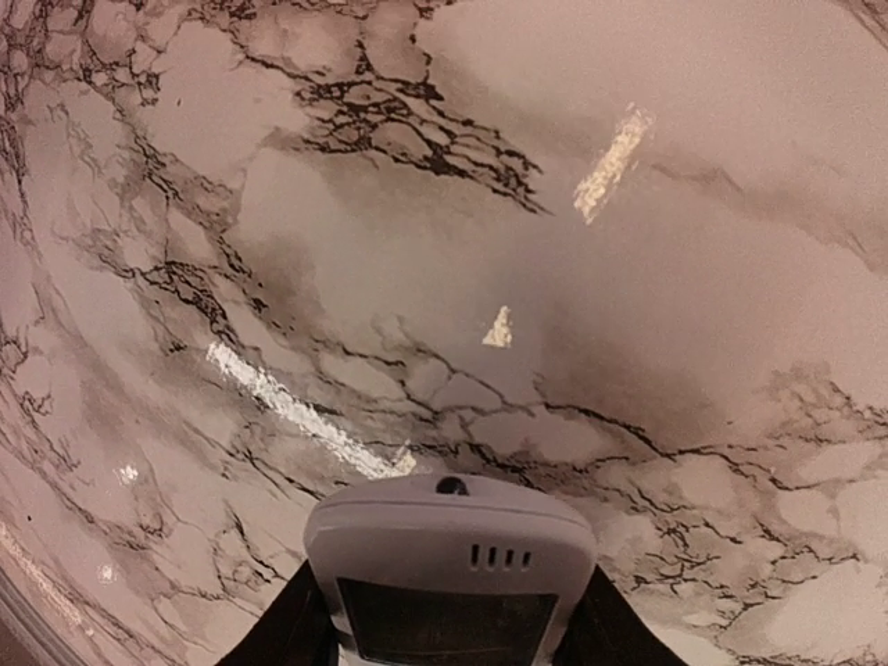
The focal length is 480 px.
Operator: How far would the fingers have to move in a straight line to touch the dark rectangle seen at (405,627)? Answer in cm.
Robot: approx. 2.2 cm
